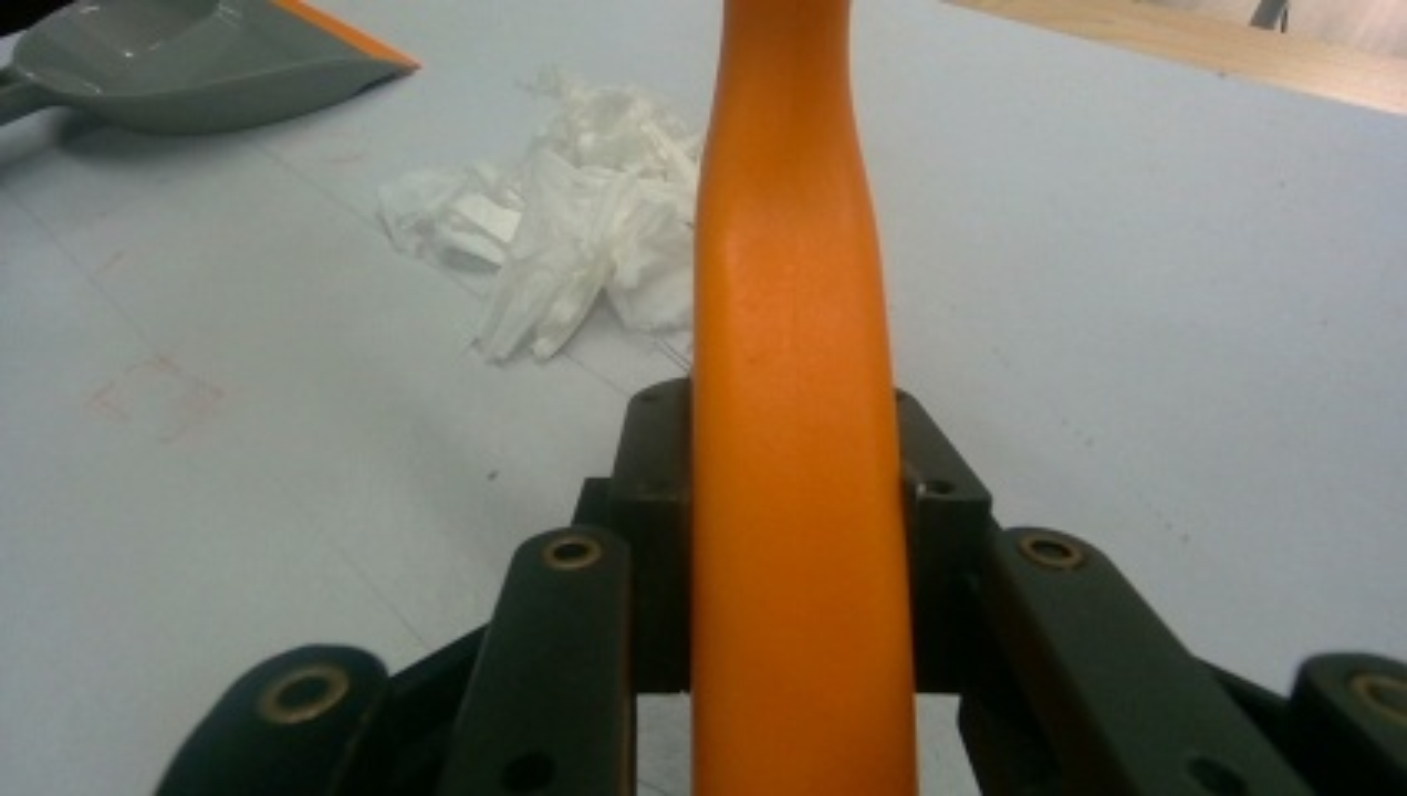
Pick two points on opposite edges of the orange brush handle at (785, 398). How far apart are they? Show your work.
Physical span ≈ 2.3 cm
Edge pixels: (691, 398), (894, 398)
Apparent span = 894 - 691 = 203 px
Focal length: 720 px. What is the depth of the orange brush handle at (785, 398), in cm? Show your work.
Depth = focal length · physical span / apparent span = 720 · 2.3 / 203 = 8.2 cm
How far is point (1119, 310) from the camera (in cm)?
24.2
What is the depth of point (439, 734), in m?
0.063
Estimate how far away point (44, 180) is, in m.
0.337
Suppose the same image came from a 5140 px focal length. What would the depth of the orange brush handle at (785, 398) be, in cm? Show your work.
Depth = focal length · physical span / apparent span = 5140 · 2.3 / 203 = 58.2 cm
